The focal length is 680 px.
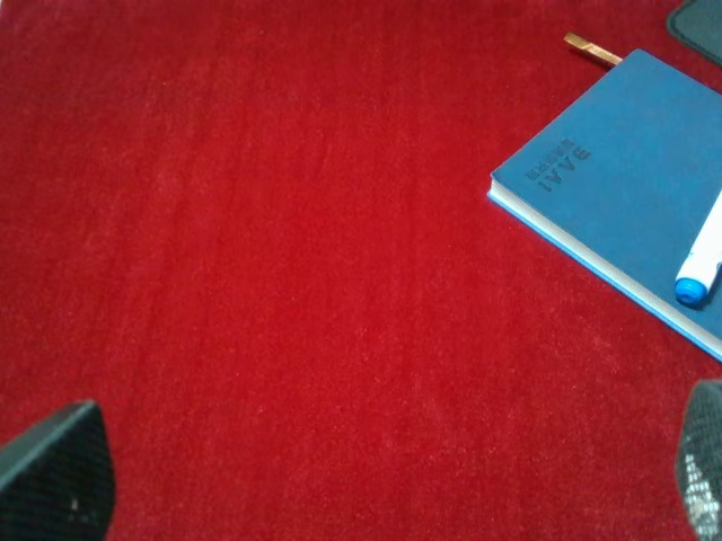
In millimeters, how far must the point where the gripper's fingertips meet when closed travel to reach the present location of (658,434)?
46

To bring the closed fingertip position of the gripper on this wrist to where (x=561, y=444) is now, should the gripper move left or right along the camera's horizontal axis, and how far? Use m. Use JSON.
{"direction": "right", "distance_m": 0.092}

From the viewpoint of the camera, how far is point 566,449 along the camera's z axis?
13.33 inches

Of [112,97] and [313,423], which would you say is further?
[112,97]

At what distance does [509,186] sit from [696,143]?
4.61 inches

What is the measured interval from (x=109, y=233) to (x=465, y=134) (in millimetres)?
229

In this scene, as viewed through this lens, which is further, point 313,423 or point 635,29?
point 635,29

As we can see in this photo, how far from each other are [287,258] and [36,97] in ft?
0.725

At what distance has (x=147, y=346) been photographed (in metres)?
0.373

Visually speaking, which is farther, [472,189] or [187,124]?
[187,124]

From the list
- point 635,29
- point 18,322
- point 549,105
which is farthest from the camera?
point 635,29

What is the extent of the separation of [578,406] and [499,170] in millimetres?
142

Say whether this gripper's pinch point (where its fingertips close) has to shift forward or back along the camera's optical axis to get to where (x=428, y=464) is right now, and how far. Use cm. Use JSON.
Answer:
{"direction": "forward", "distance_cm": 21.2}

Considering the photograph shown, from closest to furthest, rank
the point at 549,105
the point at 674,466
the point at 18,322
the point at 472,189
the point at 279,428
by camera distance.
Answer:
1. the point at 674,466
2. the point at 279,428
3. the point at 18,322
4. the point at 472,189
5. the point at 549,105

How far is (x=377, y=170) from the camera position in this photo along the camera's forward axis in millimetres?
430

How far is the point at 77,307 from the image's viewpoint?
38.6cm

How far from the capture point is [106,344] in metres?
0.373

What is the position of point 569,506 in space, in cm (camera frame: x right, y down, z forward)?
(9.5, 10.9, 32.5)

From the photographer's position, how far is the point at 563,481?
331 mm

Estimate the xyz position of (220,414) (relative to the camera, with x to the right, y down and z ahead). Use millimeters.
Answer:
(-76, 71, 352)

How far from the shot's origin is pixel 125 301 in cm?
38.7

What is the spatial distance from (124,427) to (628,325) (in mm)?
270

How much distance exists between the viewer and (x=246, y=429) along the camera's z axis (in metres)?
0.347

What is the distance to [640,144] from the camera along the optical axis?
411 mm

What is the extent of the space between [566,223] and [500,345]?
8.0 centimetres

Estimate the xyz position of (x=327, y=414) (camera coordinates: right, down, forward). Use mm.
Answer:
(-21, 71, 350)

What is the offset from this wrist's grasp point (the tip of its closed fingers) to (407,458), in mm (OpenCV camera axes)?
(16, 60, 214)
